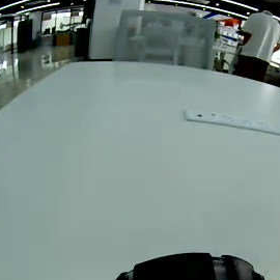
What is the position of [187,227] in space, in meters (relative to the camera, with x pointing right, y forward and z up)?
(0.043, 0.192, -0.082)

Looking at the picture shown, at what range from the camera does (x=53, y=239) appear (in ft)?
0.581

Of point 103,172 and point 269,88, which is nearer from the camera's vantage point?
point 103,172

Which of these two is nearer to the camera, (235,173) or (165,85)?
(235,173)

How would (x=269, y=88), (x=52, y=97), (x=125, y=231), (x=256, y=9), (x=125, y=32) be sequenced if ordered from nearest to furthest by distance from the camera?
(x=125, y=231), (x=52, y=97), (x=269, y=88), (x=125, y=32), (x=256, y=9)

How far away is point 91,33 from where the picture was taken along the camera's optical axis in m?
4.998

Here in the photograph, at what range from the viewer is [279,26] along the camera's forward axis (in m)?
2.450

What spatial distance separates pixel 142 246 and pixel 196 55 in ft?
3.249

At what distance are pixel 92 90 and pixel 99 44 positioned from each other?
5210 mm

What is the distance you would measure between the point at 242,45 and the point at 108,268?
3285 millimetres

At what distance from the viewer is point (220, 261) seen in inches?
3.00

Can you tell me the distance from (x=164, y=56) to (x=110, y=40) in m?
4.704

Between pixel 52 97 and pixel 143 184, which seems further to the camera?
pixel 52 97

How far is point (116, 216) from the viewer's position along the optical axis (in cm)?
20.4

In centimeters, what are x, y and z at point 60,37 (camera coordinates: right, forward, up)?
(-239.4, 557.1, 296.5)

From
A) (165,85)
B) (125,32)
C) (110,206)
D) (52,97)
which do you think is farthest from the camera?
(125,32)

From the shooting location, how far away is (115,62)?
878mm

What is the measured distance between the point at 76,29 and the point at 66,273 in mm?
6432

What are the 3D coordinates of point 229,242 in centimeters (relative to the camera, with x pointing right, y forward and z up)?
(8.1, 17.6, -9.4)

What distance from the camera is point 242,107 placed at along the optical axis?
1.708 ft

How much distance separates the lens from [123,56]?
3.288ft

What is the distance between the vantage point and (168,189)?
9.40 inches

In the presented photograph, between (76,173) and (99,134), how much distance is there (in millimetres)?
97
